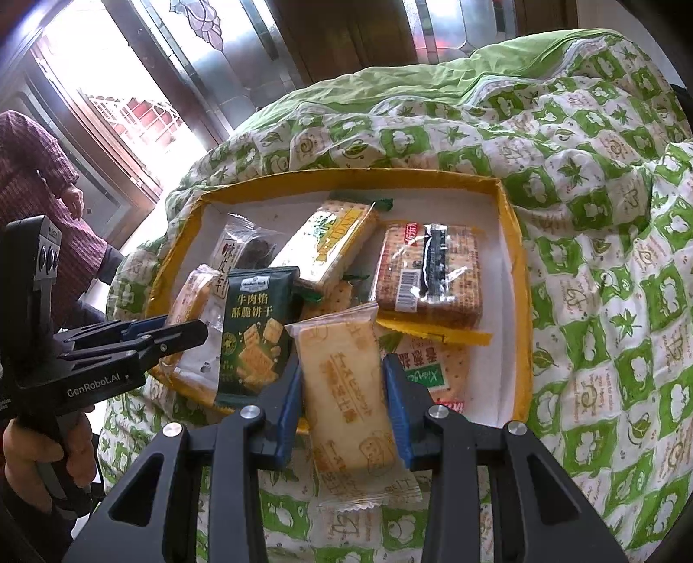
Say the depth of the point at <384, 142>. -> 20.9 cm.
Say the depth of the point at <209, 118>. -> 92.6 cm.
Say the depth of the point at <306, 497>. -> 14.2 cm.
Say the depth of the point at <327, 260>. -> 17.2 cm.
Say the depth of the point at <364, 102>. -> 31.4 cm.
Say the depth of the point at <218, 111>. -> 89.7 cm.
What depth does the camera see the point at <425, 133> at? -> 20.5 cm.
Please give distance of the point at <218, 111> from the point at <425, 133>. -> 115.5 cm.
